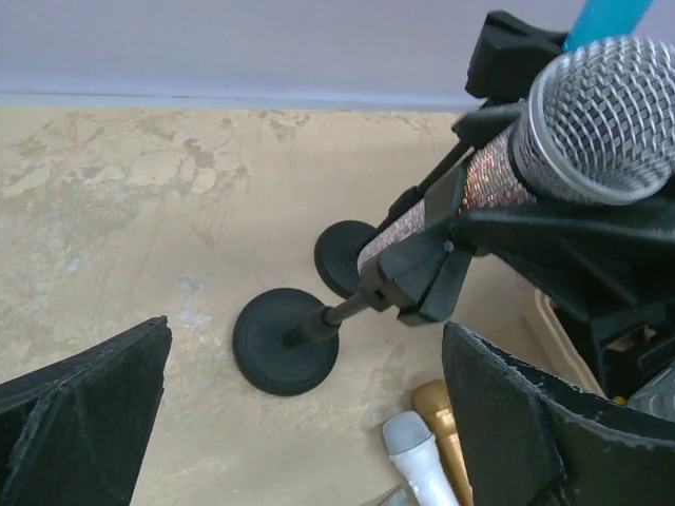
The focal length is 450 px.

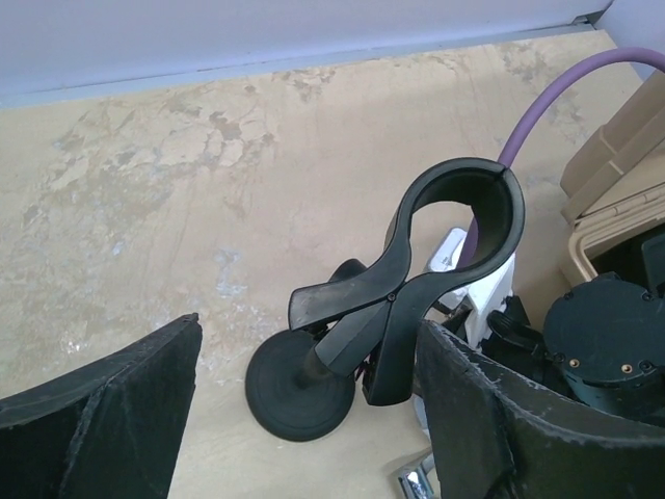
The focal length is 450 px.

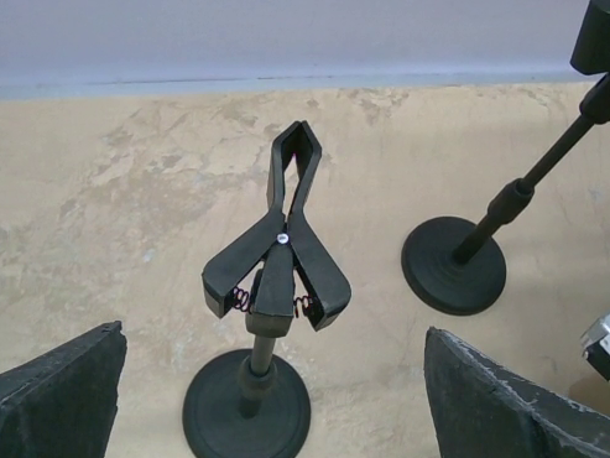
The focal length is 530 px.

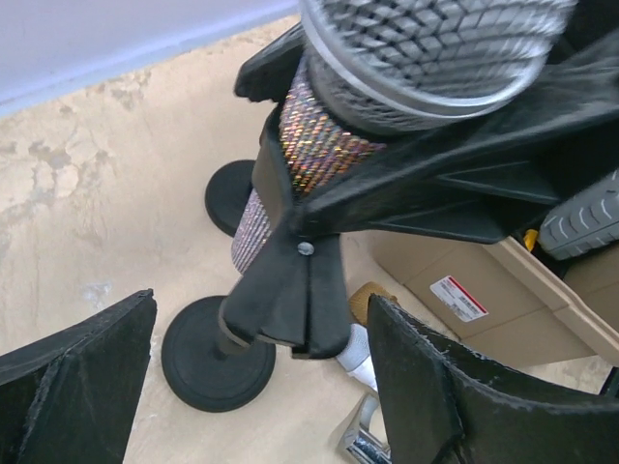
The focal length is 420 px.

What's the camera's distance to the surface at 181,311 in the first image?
about 45.5 cm

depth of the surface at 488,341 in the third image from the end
about 31.1 cm

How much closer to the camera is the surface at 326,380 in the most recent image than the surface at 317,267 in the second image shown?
7.7 cm

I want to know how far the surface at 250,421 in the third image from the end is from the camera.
about 42.8 cm

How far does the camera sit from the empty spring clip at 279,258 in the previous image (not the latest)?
about 18.6 cm

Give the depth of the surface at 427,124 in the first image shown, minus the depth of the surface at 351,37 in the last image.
68.7 cm

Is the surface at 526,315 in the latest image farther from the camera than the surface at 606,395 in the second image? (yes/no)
yes

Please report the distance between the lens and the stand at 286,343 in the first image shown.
about 45.3 cm

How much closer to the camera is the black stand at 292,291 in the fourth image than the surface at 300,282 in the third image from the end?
38.1 cm

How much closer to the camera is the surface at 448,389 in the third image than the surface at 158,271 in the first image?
34.6 cm

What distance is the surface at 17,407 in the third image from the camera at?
about 8.9 cm

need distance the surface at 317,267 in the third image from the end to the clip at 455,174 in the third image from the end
about 35.1 cm

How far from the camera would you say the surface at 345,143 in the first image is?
about 66.2 cm

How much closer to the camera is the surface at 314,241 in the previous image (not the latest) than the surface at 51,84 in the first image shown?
33.3 cm

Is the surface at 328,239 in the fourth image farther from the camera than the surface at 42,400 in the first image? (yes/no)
yes

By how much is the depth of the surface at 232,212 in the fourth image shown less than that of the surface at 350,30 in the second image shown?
16.2 cm

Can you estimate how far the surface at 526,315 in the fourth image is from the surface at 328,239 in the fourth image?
about 34.1 cm

